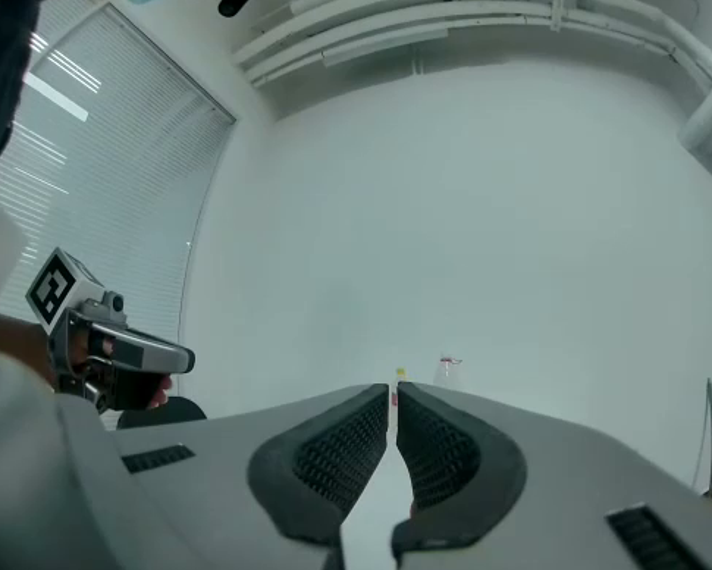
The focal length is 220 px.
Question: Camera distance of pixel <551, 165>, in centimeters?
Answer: 64.0 centimeters

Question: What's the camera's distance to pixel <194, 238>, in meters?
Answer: 1.032 meters

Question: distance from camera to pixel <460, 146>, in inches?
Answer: 32.5 inches

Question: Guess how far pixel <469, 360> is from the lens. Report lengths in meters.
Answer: 0.692 meters

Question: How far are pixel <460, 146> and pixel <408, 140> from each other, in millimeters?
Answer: 256 millimeters

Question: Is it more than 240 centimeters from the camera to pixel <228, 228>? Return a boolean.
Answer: false

